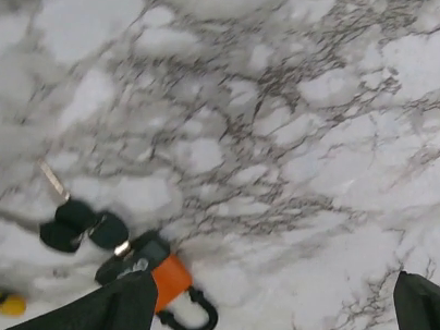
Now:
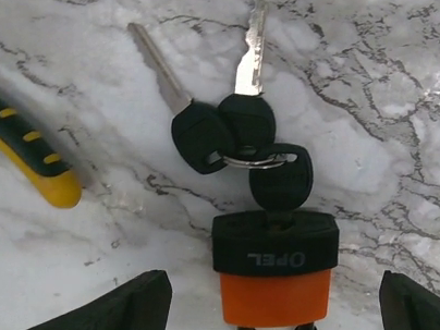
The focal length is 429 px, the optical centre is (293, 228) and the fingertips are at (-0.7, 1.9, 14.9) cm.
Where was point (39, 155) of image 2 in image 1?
out of view
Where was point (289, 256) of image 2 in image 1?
[136, 264]
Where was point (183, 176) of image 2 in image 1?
[69, 260]
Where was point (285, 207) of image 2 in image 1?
[120, 242]
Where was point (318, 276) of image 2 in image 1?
[165, 263]
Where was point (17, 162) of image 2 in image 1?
out of view
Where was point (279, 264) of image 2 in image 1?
[136, 272]
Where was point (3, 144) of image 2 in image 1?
out of view
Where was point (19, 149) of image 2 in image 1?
out of view
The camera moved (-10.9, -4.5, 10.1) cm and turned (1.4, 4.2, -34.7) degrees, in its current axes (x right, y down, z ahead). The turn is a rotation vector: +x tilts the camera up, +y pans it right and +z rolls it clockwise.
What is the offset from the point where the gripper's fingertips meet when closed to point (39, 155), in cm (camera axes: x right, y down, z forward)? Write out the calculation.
In image 1: out of view, so can't triangulate
Estimated depth ≈ 13.9 cm
Right of the camera = (x - centre x) × depth / focal length = (39 - 293) × 13.9 / 429 = -8.2 cm
Down from the camera = (y - centre y) × depth / focal length = (155 - 228) × 13.9 / 429 = -2.4 cm
From the fingertips = (right, down, depth) - fingertips = (-8.2, -2.4, 13.9) - (-0.7, 1.9, 14.9) = (-7.5, -4.3, -1.0) cm
Would the fingertips close on that exact spot? no
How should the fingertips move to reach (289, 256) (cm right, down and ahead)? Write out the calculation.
In image 1: (136, 264)
Lens distortion: small
Without the rotation = (136, 264) rotated by (-1.4, -4.2, 34.7) degrees = (106, 167)
Parallax in x = 106 - 289 = -183 px
Pixels from centre = 106 - 293 = -187 px
Depth = (focal length × move right - pixels from centre × move ahead) / parallax = (429 × (-10.9) - (-187) × 10.1) / (-183) = (-4676.1 - (-1888.7)) / (-183) = -2787.4 / (-183) = 15.2 cm
Right of the camera = (x - centre x) × depth / focal length = (289 - 293) × 15.2 / 429 = -0.1 cm
Down from the camera = (y - centre y) × depth / focal length = (256 - 228) × 15.2 / 429 = 1.0 cm
From the fingertips = (right, down, depth) - fingertips = (-0.1, 1.0, 15.2) - (-0.7, 1.9, 14.9) = (0.6, -0.9, 0.3) cm
Would the fingertips close on that exact spot? maybe
